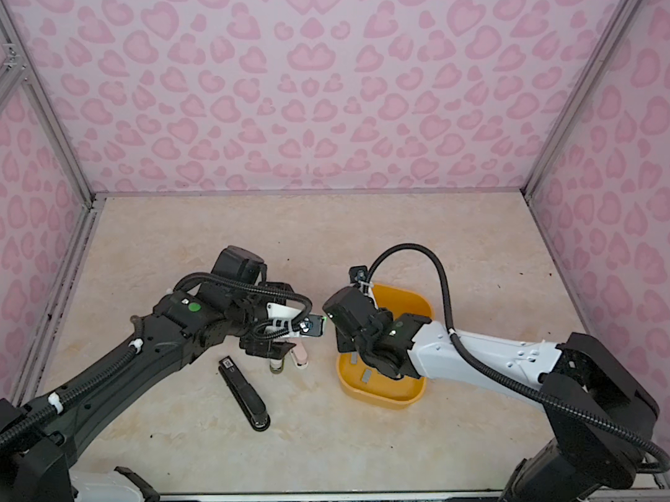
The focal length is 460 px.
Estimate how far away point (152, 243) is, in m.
1.135
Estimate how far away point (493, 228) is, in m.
1.158
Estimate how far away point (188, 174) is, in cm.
122.5
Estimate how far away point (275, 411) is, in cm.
87.3
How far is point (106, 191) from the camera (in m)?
1.267
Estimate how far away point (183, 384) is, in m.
0.919
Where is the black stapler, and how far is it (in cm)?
(250, 402), 84.8 cm
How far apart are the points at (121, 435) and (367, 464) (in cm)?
44.7
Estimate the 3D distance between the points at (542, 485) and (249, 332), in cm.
42.8
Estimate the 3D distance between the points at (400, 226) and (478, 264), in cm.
20.2
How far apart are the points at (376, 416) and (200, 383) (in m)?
0.342
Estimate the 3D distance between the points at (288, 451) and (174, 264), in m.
0.490
